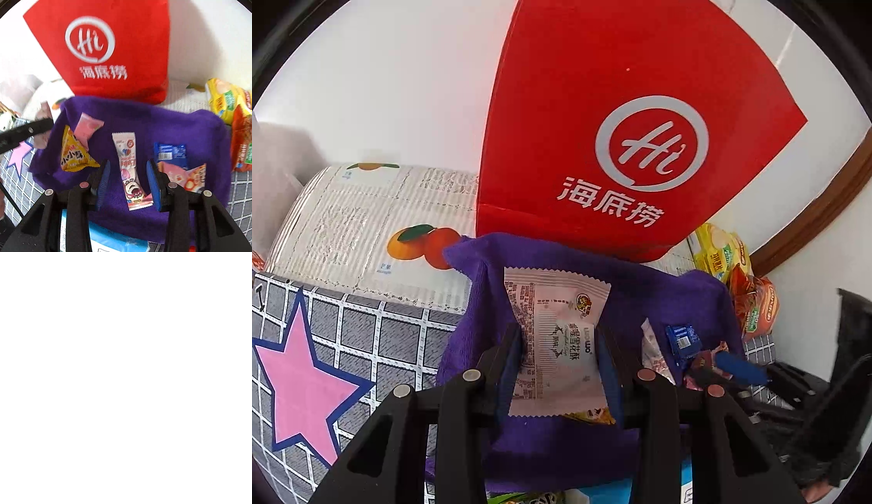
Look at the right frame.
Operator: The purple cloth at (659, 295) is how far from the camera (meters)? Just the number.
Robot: 0.260
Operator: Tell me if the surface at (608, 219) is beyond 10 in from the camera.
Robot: no
